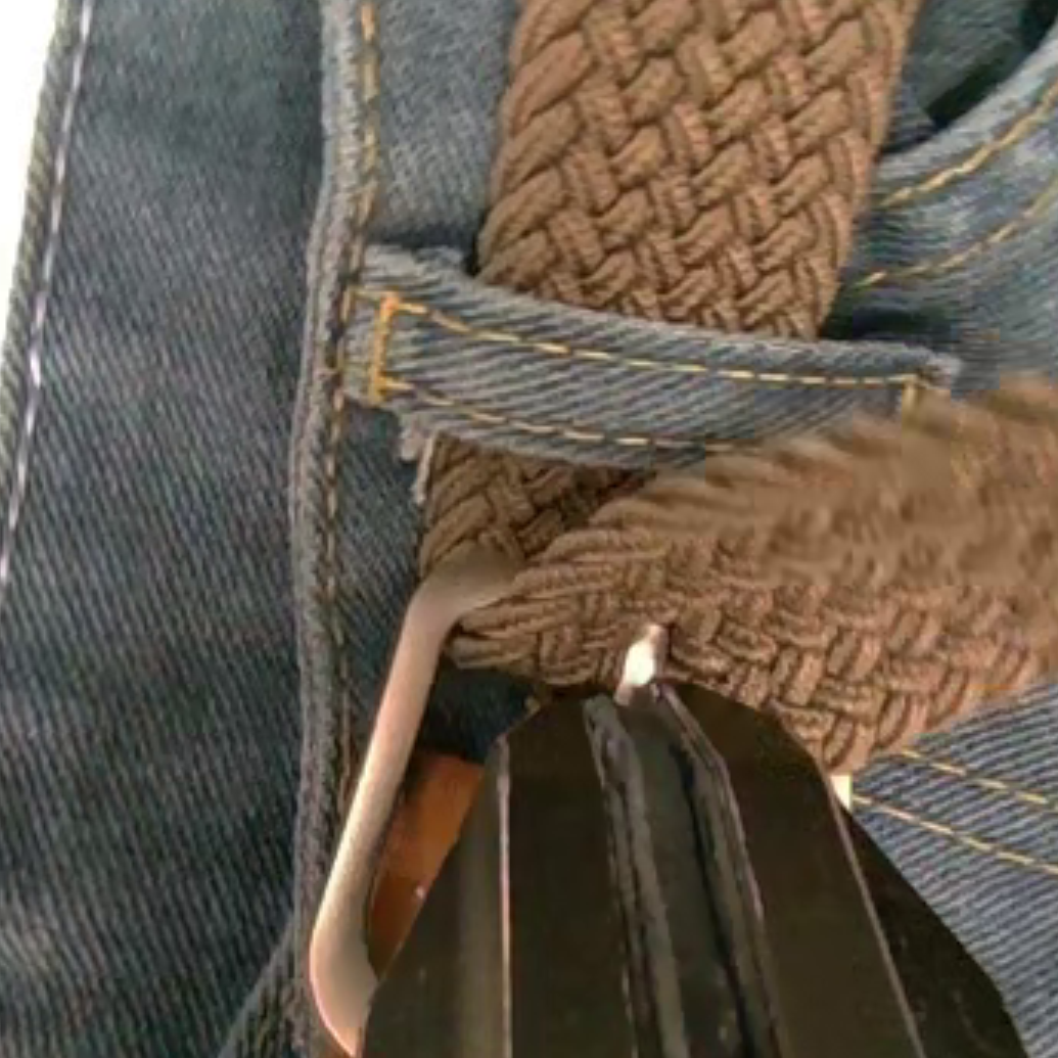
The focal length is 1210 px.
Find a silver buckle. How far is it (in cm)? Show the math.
Position in the image: (378, 786)
Edge pixels: (321, 1014), (474, 551)
Span in the image = √((474 − 321)² + (1014 − 551)²) = 488 px
True span ≈ 3.7 cm
Depth = focal length × true span ÷ span in the image = 1210 × 3.7 ÷ 488 = 9.2 cm
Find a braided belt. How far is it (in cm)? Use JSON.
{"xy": [709, 81], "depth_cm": 9.1}
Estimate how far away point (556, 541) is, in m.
0.095
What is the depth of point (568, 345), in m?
0.093
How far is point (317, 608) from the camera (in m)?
0.103
